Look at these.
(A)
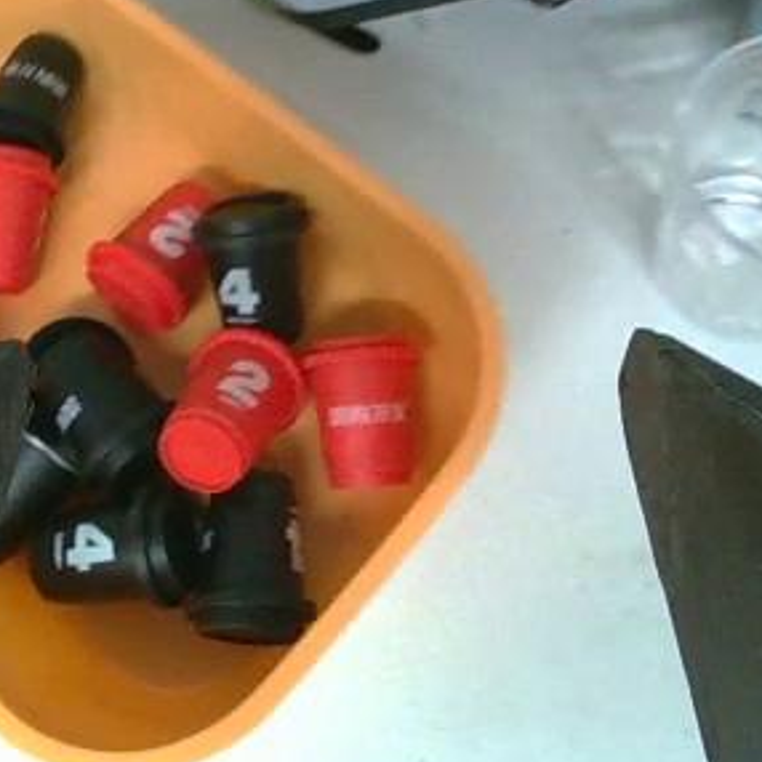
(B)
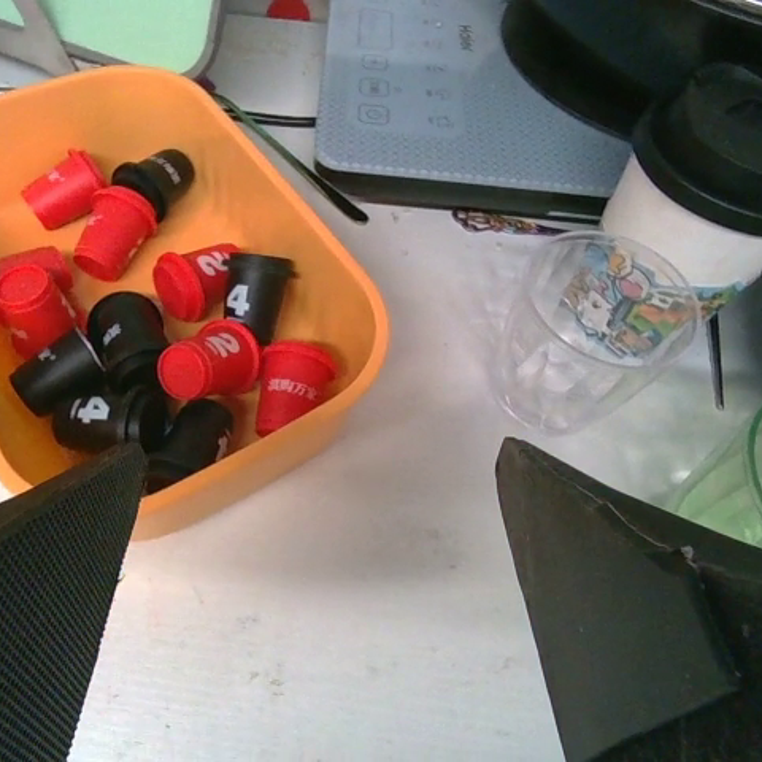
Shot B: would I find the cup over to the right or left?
Right.
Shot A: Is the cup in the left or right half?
Left.
